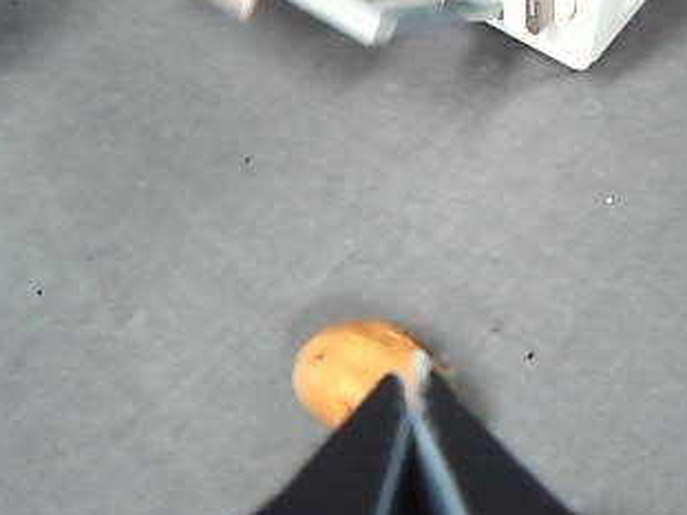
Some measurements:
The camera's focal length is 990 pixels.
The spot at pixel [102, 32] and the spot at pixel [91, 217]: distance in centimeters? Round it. 15
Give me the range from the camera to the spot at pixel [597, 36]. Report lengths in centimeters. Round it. 59
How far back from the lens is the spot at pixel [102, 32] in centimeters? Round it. 68
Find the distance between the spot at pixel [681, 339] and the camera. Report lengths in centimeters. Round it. 55
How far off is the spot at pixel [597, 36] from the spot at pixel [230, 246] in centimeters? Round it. 25
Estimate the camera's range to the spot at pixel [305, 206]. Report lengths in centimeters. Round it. 61
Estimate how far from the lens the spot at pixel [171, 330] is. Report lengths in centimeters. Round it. 57
